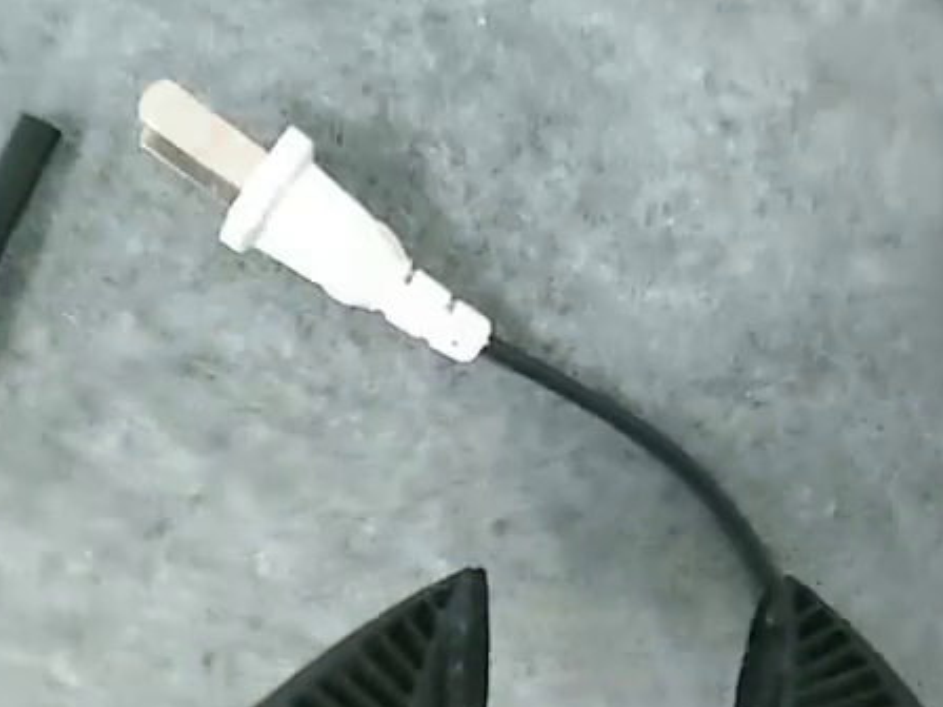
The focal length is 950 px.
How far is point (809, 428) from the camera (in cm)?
16.6
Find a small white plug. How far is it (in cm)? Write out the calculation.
Location: (291, 213)
Edges: (160, 83), (410, 336)
Apparent size = √((410 - 160)² + (336 - 83)²) = 356 px
Actual size ≈ 5.2 cm
Depth = focal length · actual size / apparent size = 950 · 5.2 / 356 = 13.9 cm
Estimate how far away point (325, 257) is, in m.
0.144
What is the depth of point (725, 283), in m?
0.162
